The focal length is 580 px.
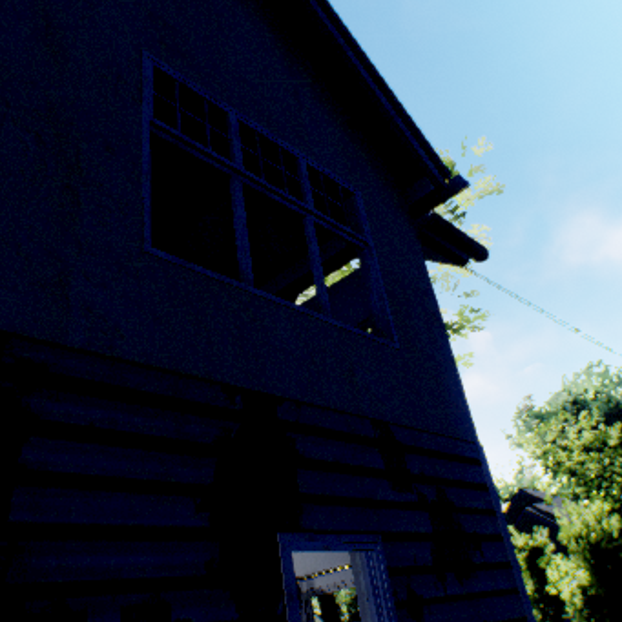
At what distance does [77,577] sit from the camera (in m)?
2.62

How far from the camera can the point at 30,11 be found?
4.01m

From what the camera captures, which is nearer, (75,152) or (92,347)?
(92,347)

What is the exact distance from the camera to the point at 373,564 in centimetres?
414

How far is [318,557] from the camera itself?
8.37 metres

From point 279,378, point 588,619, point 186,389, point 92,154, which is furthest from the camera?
point 588,619

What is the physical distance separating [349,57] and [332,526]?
18.0ft

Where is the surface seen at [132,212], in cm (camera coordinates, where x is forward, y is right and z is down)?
(388, -119, -66)

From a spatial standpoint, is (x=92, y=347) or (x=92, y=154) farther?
(x=92, y=154)

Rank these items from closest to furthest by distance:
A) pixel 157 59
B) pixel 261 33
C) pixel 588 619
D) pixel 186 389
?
pixel 186 389 → pixel 157 59 → pixel 261 33 → pixel 588 619

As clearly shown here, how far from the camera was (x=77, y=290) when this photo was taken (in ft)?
10.8

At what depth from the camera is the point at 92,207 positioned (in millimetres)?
3640

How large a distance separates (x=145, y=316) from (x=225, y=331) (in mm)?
642

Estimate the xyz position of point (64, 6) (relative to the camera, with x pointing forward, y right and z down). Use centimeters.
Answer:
(431, -184, -227)

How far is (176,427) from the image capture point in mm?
3374

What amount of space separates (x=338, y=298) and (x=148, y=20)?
5341mm

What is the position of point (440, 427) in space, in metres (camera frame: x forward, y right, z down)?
(5.68, 1.26, 1.13)

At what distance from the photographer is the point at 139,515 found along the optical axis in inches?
117

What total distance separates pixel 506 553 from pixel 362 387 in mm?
2219

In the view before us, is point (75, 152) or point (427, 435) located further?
point (427, 435)

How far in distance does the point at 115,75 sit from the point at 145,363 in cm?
237

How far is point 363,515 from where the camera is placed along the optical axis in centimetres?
426

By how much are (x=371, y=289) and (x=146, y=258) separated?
9.38 ft
